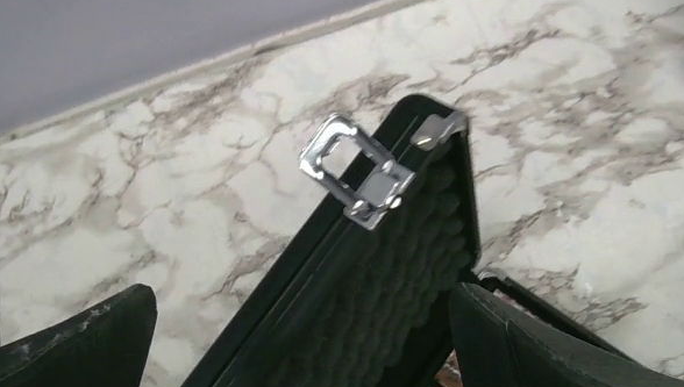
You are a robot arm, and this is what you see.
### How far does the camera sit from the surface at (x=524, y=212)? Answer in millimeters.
It's roughly 427 mm from the lens.

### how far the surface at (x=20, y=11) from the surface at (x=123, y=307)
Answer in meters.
They're about 0.387 m apart.

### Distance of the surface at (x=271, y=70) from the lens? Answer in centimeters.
It's roughly 50.0 cm from the lens.

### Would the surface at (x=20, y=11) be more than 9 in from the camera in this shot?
yep

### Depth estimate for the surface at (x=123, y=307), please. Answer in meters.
Roughly 0.121 m from the viewpoint.

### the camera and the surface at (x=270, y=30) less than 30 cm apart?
nope

